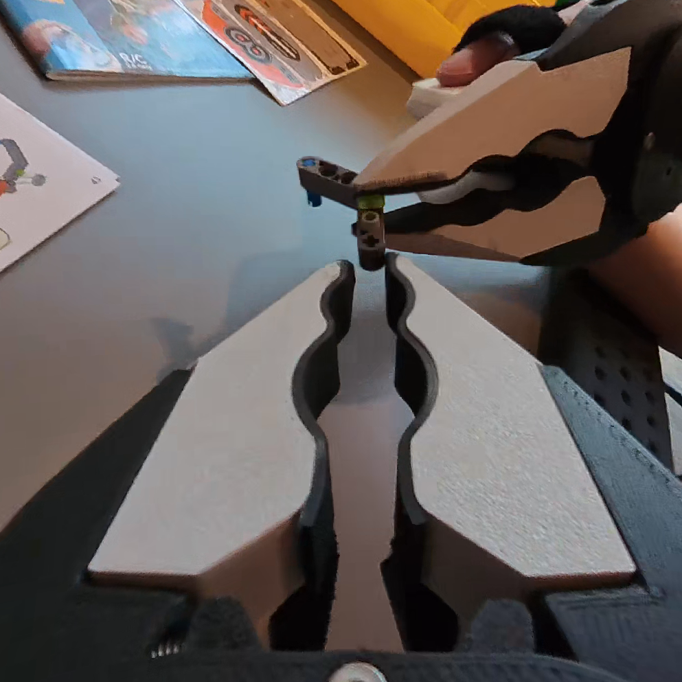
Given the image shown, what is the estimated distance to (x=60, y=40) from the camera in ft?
0.845

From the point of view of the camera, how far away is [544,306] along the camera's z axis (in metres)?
0.376

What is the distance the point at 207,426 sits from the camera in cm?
8.6

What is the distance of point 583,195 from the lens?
0.623ft

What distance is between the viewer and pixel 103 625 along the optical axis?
0.063 meters

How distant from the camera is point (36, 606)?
2.58 inches

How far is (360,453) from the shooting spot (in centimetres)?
23.4

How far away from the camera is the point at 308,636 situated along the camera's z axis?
186 millimetres

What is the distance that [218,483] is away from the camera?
0.255 feet
